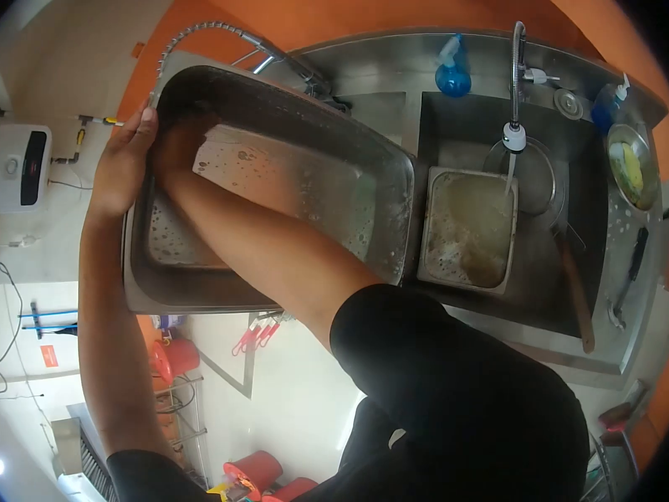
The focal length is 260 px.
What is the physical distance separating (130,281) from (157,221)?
16.9 cm

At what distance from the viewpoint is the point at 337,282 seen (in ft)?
0.749

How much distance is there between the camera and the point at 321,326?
0.232 metres

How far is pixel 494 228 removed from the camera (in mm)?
610

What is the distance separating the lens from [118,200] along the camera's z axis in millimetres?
177

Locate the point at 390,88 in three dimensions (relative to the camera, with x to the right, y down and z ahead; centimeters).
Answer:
(17.1, -47.2, 62.5)

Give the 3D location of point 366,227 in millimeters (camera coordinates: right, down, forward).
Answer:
(79, -57, 622)

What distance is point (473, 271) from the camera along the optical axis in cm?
63.4

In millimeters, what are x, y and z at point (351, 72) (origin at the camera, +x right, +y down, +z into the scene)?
(60, -523, 620)

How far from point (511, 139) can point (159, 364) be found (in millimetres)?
3219

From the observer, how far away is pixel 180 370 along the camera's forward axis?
2394 mm

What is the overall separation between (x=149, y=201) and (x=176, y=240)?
0.278 feet

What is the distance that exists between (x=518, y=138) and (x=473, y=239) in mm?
344

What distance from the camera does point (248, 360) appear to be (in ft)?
6.523

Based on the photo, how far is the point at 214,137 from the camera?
392 mm

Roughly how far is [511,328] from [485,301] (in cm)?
37.0

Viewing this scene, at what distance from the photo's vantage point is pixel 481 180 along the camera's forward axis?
2.054 ft

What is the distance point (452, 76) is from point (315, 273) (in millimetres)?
529
